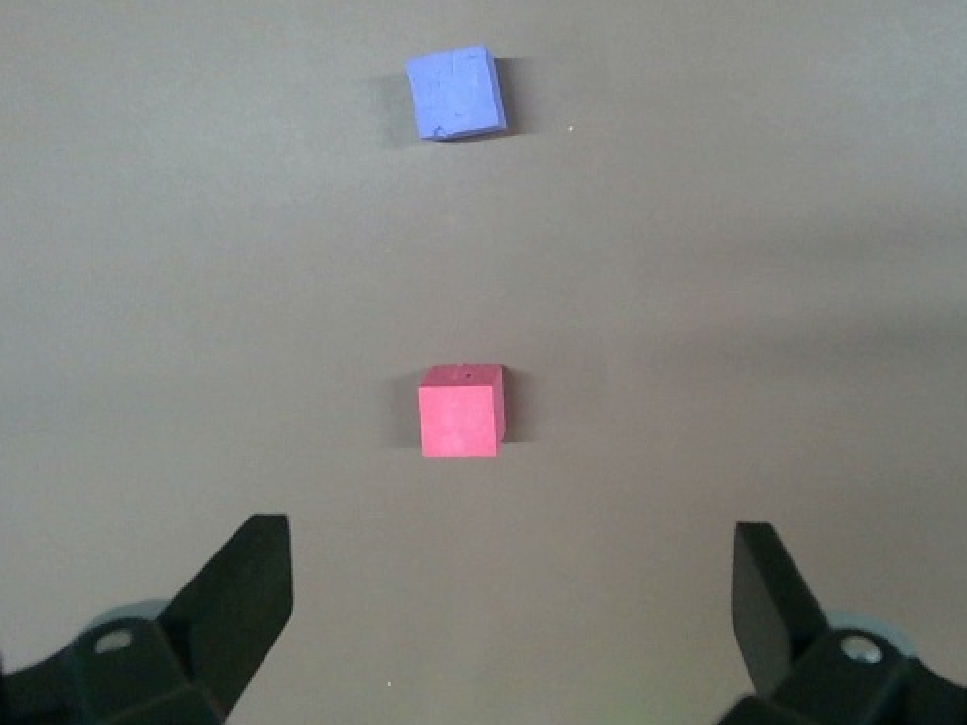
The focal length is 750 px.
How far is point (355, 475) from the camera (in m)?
0.666
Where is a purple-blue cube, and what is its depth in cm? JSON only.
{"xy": [456, 95], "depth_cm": 55.7}
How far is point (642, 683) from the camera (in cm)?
68.7
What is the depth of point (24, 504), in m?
0.681
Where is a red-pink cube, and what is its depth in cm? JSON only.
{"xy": [462, 409], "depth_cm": 59.4}
